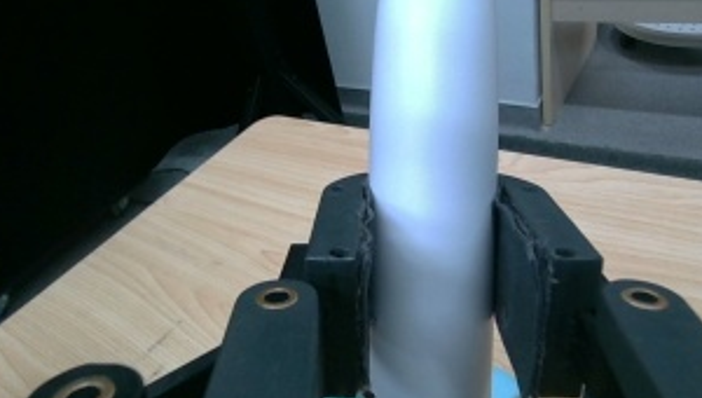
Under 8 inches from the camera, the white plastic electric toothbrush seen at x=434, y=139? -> yes
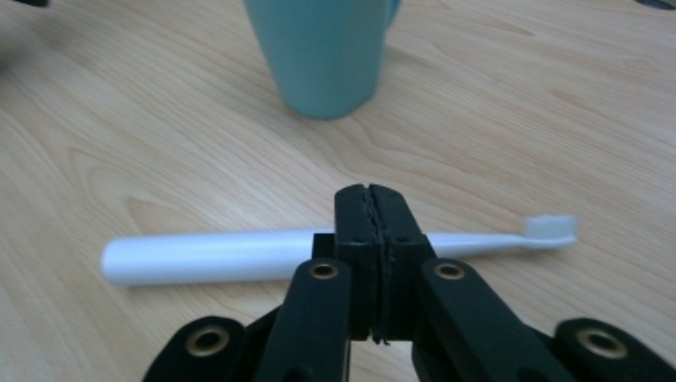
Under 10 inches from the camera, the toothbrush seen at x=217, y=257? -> yes
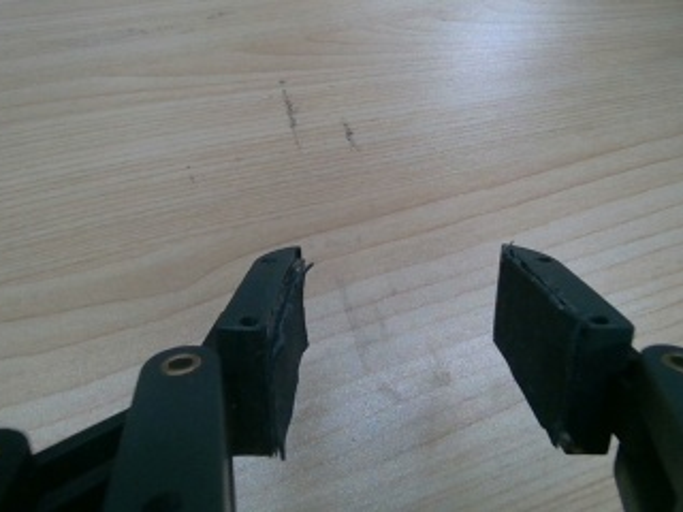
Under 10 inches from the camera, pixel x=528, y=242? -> yes
